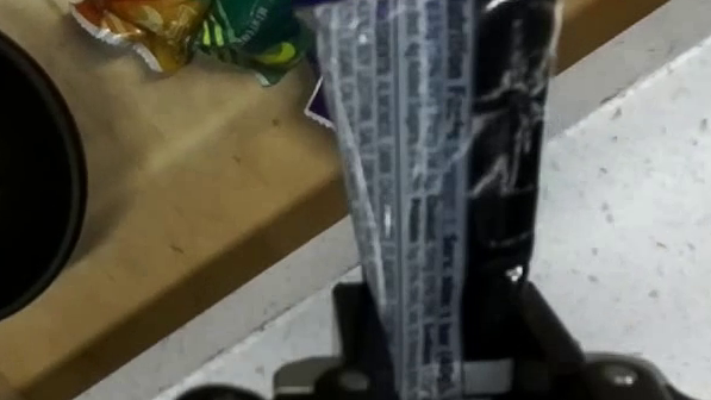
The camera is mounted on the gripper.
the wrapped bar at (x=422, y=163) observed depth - 5.5 inches.
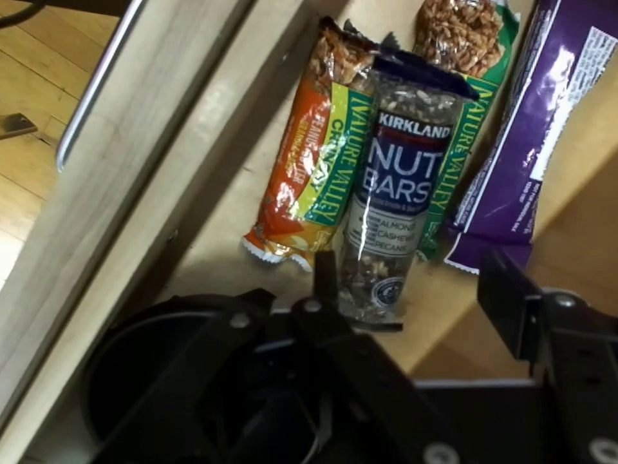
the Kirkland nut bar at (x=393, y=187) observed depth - 8.4 inches.
